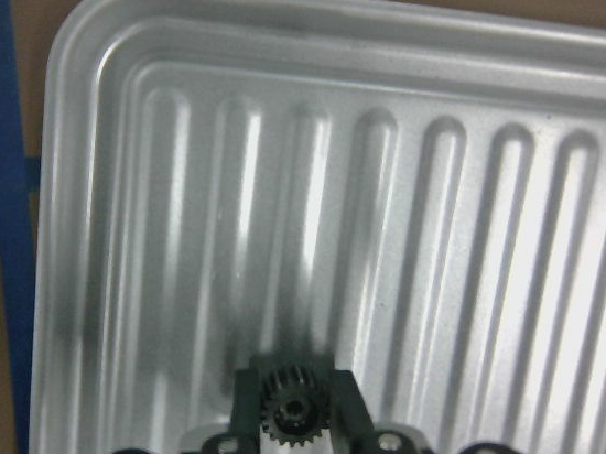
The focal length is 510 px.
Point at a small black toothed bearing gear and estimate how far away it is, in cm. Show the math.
Pixel: (293, 397)
Edge pixels: (295, 366), (295, 443)
Apparent span = 443 - 366 = 77 px
True span: about 2.1 cm
Depth = focal length * true span / apparent span = 510 * 2.1 / 77 = 13.9 cm
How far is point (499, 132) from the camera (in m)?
0.15
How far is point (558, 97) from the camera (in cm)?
14.9
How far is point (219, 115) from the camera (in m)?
0.15
